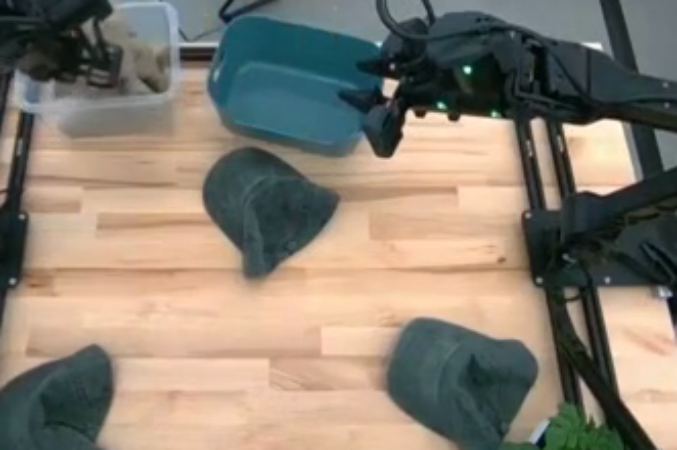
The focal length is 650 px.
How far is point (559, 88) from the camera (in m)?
0.615
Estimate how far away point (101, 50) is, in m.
0.780
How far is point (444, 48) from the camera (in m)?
0.618
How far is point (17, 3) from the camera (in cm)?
65.4
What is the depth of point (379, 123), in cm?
69.1
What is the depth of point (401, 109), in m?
0.723
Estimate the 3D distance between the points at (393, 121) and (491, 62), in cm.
12.9
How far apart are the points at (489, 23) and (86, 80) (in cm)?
45.9
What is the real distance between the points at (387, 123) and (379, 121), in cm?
0.9
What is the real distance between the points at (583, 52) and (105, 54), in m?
0.523
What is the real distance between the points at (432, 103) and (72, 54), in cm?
42.7
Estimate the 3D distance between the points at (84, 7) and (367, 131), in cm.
32.4
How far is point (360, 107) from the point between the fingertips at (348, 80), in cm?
5.1
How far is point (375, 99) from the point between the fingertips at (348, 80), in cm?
8.5
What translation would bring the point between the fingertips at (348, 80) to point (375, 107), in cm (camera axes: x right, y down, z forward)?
1.7, 3.9, -9.9
